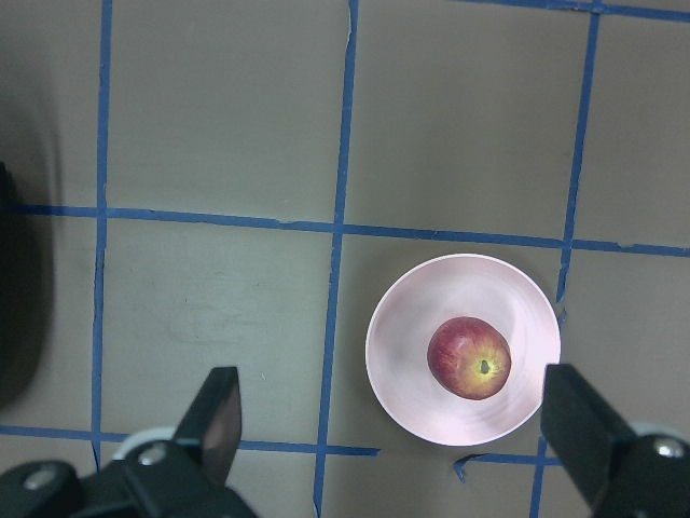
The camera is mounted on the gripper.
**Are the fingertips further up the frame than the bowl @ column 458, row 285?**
No.

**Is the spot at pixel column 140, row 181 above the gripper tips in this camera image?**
Yes.

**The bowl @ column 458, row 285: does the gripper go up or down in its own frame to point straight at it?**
Shift down.

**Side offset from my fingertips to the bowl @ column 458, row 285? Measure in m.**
That's 0.089m to the right.

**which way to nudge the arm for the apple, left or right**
For the apple, it's right.

